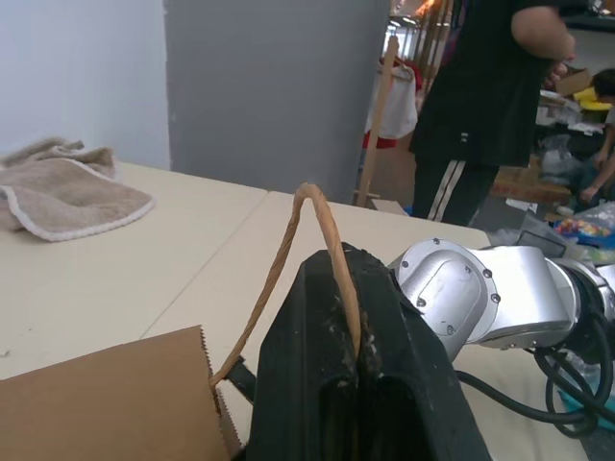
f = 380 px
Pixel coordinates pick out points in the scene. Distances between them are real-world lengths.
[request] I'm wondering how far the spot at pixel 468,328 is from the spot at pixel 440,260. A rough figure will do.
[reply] around 4 centimeters
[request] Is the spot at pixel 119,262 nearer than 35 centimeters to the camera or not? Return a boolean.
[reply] false
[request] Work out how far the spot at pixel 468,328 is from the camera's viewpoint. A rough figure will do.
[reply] around 21 centimeters
